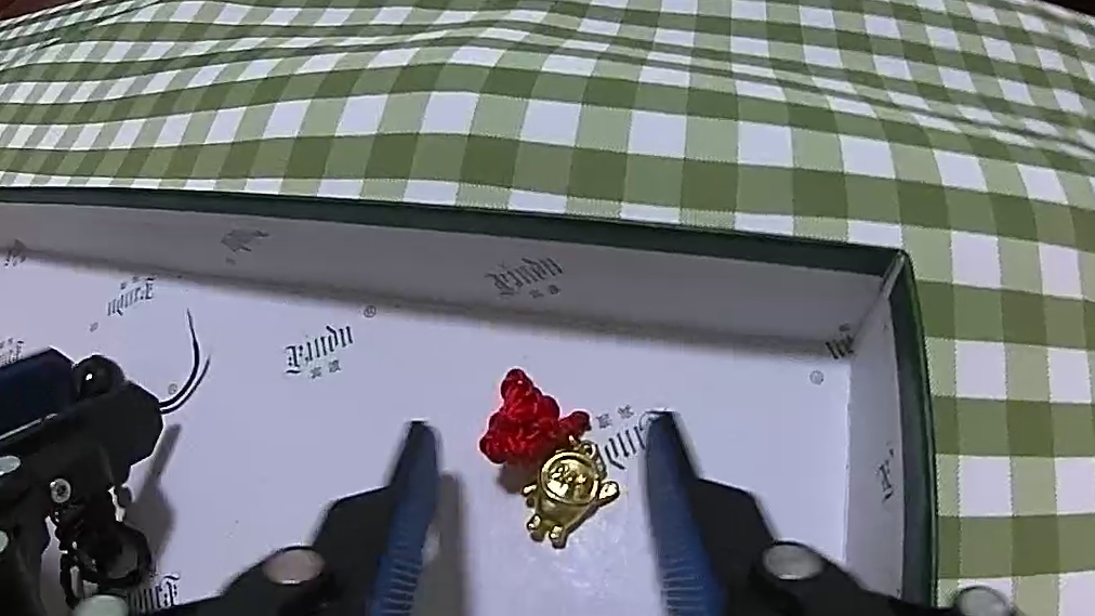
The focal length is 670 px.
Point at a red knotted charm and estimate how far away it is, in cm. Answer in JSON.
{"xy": [526, 429], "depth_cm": 12.8}
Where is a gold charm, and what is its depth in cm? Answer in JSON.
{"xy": [568, 487], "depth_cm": 12.8}
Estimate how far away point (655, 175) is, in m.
0.168
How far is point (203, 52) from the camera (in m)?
0.253
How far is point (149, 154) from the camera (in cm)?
21.4
